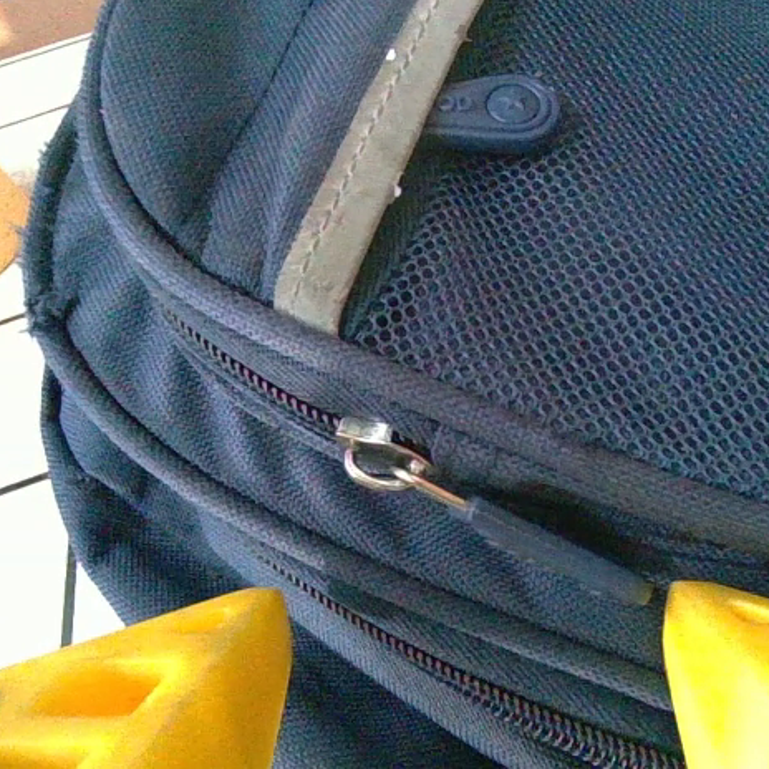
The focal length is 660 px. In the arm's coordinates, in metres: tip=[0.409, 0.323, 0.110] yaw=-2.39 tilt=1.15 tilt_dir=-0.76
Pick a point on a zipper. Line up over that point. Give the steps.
Zipper: at (383, 461)
Spot straight below the gripper: (477, 630)
Error right in the picture ≈ -0.010 m
Error up in the picture ≈ 0.017 m
Picture right, in the arm's axes = (cos(yaw), sin(yaw)) = (cos(-2.39), sin(-2.39)) = (-0.731, -0.683)
Picture up, in the arm's axes = (-sin(yaw), cos(yaw)) = (0.683, -0.731)
Move = error right * picture right + error up * picture up = -0.010 * (-0.731, -0.683) + 0.017 * (0.683, -0.731) = (0.019, -0.006) m
Target = tip + move = (0.409, 0.323) + (0.019, -0.006) = (0.428, 0.317) m
Distance to move = sqrt(0.019^2 + (-0.006)^2) = 0.01992 m
Lined up before moving (within 0.02 m)? 0.01992 < 0.02, so yes
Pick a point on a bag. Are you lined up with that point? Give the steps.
Bag: at (660, 345)
Spot straight below the gripper: (477, 630)
Error right in the picture ≈ 0.030 m
Error up in the picture ≈ 0.031 m
Picture right, in the arm's axes = (cos(yaw), sin(yaw)) = (cos(-2.39), sin(-2.39)) = (-0.731, -0.683)
Picture up, in the arm's axes = (-sin(yaw), cos(yaw)) = (0.683, -0.731)
Move = error right * picture right + error up * picture up = 0.030 * (-0.731, -0.683) + 0.031 * (0.683, -0.731) = (-0.001, -0.043) m
Target = tip + move = (0.409, 0.323) + (-0.001, -0.043) = (0.408, 0.280) m
Distance to move = sqrt((-0.001)^2 + (-0.043)^2) = 0.043 m
Lined up (within 0.02 m)? 0.043 >= 0.02, so no
